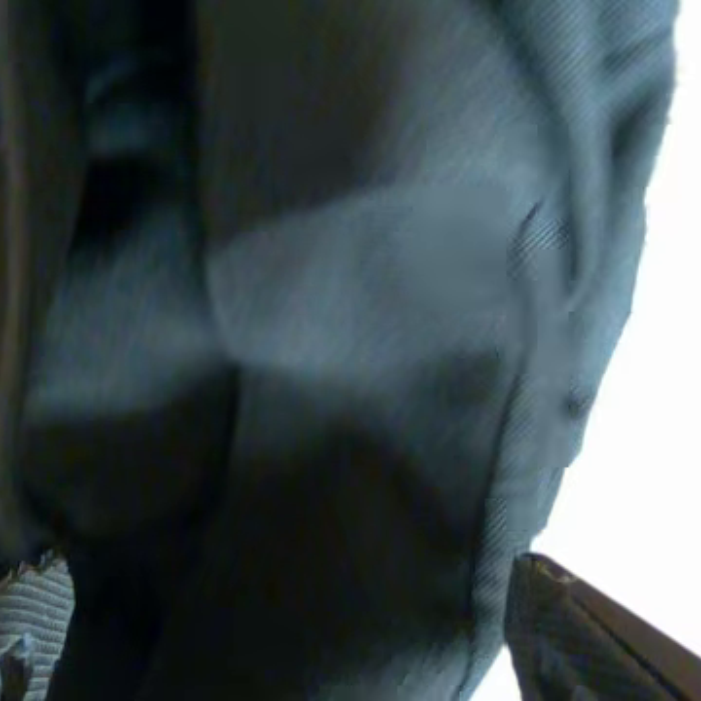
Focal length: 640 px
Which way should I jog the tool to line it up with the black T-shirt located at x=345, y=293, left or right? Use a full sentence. To line up with the black T-shirt located at x=345, y=293, the gripper must shift right.
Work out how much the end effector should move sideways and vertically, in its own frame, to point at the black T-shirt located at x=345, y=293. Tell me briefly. Move the gripper 1.0 centimetres right and 3.4 centimetres up.
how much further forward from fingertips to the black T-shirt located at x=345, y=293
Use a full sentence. In the gripper's forward direction, the gap from the tips to the black T-shirt located at x=345, y=293 measures 3.0 centimetres.
